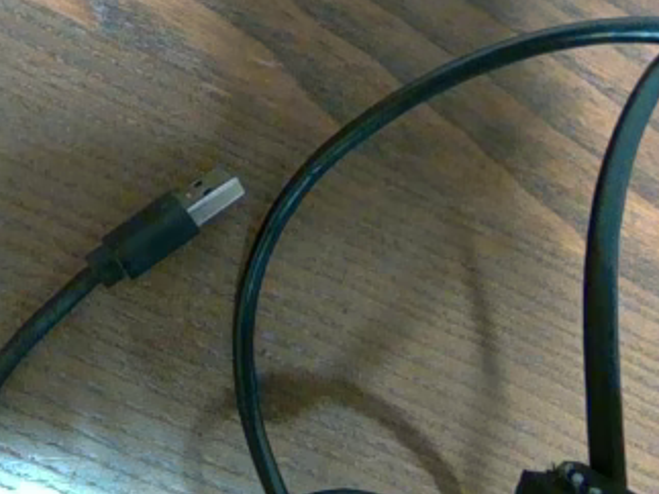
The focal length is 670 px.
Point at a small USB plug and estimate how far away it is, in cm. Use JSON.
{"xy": [147, 237], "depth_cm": 14.2}
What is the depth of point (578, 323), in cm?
16.6
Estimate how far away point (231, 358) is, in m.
0.15
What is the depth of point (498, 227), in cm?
16.1
